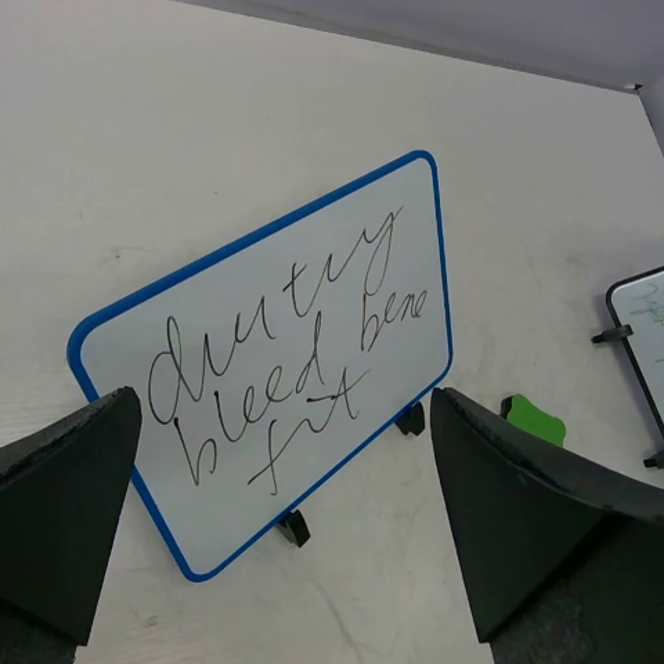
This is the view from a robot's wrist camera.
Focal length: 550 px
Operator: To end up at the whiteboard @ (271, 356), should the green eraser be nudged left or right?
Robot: Left.
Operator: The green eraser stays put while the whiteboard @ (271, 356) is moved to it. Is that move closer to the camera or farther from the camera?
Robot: Farther.
